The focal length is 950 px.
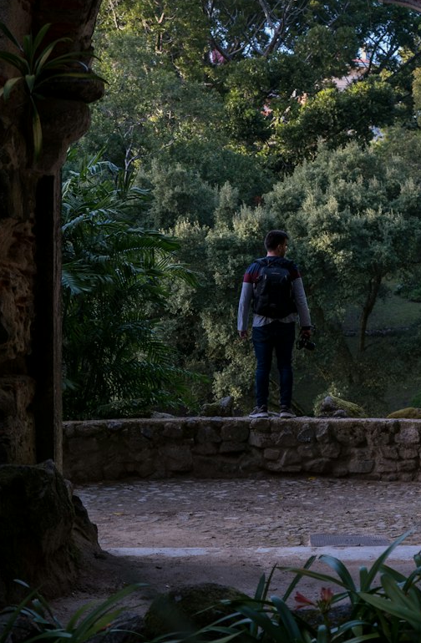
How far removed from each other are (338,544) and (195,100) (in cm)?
1099

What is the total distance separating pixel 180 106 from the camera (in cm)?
1494

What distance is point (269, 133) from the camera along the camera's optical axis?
632 inches

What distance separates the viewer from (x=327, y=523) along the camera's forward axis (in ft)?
19.4

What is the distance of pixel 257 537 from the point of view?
5.47 metres

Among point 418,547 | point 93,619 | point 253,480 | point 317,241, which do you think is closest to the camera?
point 93,619

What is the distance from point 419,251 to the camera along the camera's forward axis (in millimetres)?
13417

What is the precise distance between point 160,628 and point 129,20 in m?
15.9

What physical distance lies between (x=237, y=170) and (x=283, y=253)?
6912 millimetres

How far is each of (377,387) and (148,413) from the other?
642 cm

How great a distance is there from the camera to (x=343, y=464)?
760 centimetres

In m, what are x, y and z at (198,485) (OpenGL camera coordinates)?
(-0.09, -1.23, -7.37)

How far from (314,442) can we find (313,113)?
29.1 feet

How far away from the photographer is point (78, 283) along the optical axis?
23.8ft

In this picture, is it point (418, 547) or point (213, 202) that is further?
point (213, 202)

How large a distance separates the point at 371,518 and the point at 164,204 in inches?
326

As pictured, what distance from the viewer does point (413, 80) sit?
52.2 ft

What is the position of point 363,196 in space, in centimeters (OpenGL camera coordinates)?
(219, 178, -1332)

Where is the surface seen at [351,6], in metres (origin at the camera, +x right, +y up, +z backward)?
(2.85, 6.40, -18.58)

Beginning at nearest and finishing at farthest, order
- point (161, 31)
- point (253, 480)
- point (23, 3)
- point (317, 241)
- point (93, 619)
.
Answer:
point (93, 619) < point (23, 3) < point (253, 480) < point (317, 241) < point (161, 31)

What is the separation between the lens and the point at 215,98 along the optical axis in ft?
51.8
